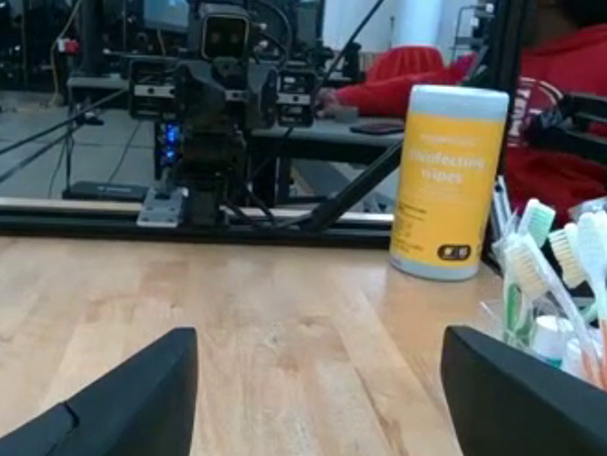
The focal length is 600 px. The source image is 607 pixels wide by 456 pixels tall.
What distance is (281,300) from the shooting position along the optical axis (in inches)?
23.98

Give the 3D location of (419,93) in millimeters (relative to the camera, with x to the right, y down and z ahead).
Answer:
(127, -149, 677)

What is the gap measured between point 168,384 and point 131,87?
0.53 m

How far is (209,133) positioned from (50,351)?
1.128 feet

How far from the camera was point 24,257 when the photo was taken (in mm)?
648

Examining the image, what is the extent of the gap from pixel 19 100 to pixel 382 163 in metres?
5.42

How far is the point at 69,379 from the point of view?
0.43 meters

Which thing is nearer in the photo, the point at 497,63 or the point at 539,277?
the point at 539,277

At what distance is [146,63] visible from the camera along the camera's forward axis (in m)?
0.57

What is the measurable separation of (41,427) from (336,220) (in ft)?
2.38

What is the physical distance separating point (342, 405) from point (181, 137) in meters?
0.41

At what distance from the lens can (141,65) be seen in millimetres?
574

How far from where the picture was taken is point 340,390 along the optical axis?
0.46 metres

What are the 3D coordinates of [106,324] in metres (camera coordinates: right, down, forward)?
(-0.176, 0.086, 0.519)

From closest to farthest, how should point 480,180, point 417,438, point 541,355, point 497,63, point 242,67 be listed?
point 541,355, point 417,438, point 242,67, point 480,180, point 497,63

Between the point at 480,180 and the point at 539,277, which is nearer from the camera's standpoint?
the point at 539,277

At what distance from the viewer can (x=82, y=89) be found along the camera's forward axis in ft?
4.43

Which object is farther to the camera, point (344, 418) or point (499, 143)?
point (499, 143)

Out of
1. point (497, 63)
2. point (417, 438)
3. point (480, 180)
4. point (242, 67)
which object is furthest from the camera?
point (497, 63)

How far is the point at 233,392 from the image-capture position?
43.9 cm

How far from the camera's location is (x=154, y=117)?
0.58 meters

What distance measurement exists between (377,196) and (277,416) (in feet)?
1.77

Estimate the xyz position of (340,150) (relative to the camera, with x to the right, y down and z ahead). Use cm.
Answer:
(7.6, -16.6, 129.7)
